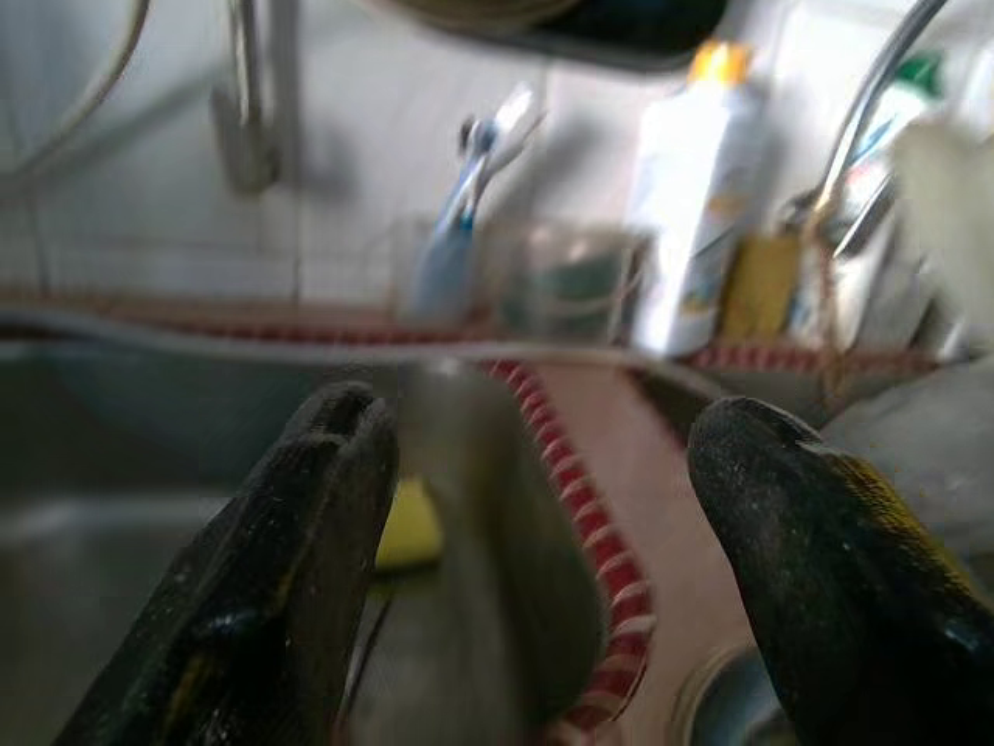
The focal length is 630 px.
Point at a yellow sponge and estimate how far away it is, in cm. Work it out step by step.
Position in the image: (412, 532)
Edges: (409, 477), (409, 566)
Size in pixels = 566 - 477 = 89 px
Real size ≈ 7.2 cm
Distance from the camera = focal length × real size / size in pixels = 630 × 7.2 / 89 = 51.0 cm
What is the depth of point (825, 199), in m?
0.54
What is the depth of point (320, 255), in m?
0.51
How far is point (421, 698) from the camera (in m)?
0.38
